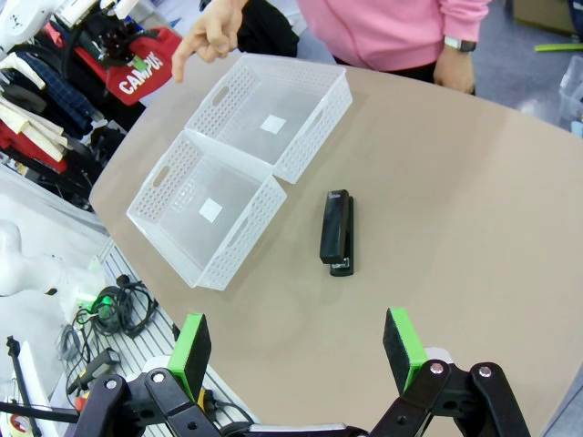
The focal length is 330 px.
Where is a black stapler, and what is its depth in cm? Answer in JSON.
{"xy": [337, 246], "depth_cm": 41.1}
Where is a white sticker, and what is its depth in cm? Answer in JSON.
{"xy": [274, 123], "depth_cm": 63.2}
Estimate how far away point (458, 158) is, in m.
0.433
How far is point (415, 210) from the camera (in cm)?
43.7
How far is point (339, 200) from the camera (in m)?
0.452
